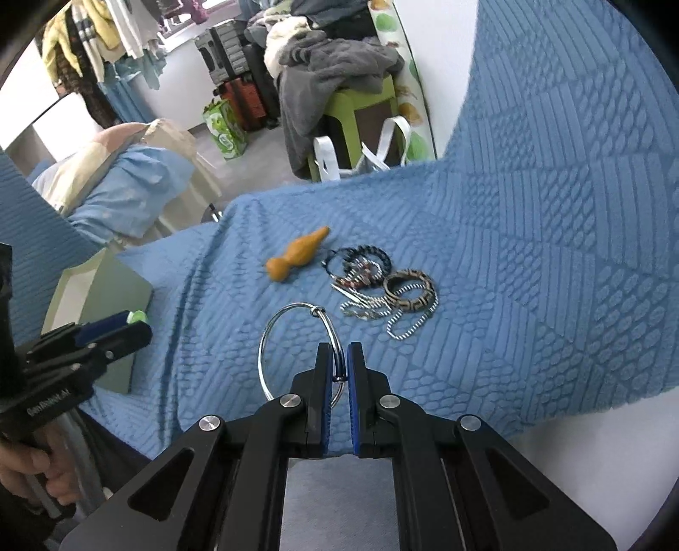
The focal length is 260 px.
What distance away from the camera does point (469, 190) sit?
0.26 metres

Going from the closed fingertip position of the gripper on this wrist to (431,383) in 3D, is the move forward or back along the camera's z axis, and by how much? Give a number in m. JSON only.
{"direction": "forward", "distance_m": 0.083}

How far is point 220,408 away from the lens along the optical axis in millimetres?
229

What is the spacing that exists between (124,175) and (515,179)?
2.726 feet

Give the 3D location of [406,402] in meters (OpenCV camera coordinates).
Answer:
(0.023, 0.040, 0.077)

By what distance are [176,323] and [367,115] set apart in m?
0.67

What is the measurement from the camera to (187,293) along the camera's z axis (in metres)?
0.30

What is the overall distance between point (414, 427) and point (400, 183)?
343 mm

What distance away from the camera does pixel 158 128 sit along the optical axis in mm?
606

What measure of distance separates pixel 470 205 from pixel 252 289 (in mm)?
273

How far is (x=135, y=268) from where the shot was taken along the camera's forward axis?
0.39 meters

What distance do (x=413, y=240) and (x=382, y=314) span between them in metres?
0.10

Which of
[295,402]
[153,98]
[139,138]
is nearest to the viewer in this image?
[295,402]

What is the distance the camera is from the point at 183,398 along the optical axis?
0.24 m

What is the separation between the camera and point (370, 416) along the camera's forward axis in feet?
0.24

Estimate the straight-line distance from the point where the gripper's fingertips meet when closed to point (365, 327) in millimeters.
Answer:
126

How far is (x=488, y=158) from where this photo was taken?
0.716 ft

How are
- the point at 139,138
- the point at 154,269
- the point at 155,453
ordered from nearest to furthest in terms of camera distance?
1. the point at 155,453
2. the point at 154,269
3. the point at 139,138

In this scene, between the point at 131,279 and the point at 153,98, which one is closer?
the point at 131,279

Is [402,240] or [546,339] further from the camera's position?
[402,240]

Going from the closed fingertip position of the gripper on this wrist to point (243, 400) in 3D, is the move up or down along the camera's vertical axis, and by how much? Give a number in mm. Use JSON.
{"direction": "down", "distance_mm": 83}

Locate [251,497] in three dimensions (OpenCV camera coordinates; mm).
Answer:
(-18, 47, 40)

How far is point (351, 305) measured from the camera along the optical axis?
267 millimetres

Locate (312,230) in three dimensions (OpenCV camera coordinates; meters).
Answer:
(-0.031, -0.067, 0.331)

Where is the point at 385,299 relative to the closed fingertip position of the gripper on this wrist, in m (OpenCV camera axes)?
(0.048, -0.019, 0.132)

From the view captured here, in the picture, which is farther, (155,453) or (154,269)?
(154,269)

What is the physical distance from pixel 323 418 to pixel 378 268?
0.730 ft
